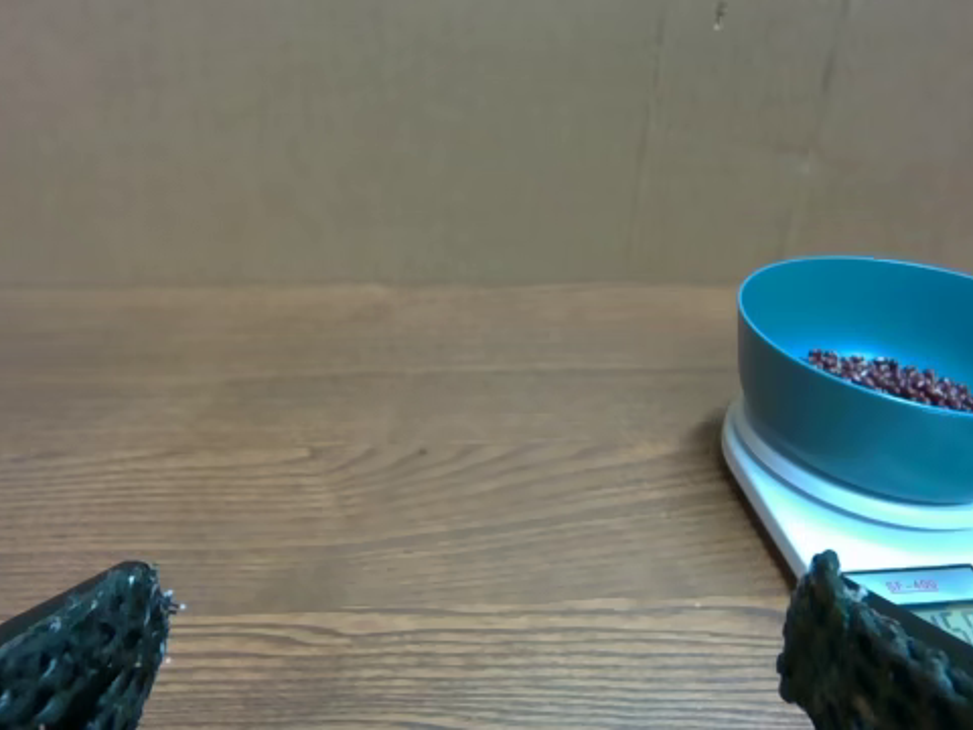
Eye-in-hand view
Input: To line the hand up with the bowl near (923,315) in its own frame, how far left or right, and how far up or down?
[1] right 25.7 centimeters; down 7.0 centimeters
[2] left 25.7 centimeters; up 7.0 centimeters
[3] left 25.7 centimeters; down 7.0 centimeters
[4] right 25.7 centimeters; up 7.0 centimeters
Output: 1
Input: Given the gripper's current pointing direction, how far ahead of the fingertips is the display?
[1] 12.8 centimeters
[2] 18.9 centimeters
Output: 1
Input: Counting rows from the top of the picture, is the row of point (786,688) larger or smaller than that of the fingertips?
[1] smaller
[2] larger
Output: 2
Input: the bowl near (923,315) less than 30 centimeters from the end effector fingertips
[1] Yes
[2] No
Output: 2
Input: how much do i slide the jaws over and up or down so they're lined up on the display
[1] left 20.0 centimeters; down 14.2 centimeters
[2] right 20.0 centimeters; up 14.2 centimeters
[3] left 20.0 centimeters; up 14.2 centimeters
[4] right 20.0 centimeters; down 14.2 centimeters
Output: 4
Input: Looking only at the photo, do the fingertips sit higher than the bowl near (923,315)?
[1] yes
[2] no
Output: 2
